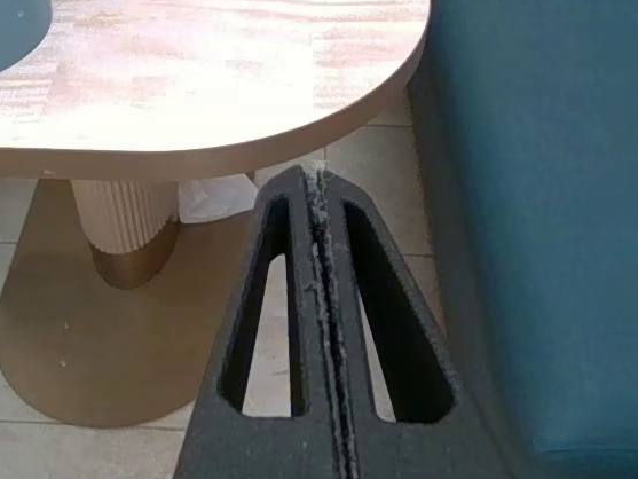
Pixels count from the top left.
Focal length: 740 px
Quick one: how much further out is pixel [49, 360] than pixel [556, 127]? 261 mm
For this image, determine the depth of pixel [239, 95]. 358 mm
Compare the depth of pixel [111, 48] and pixel [619, 324]; which is closer to the camera? pixel [111, 48]
In this picture, how far from the camera is pixel [573, 442]? 599 mm
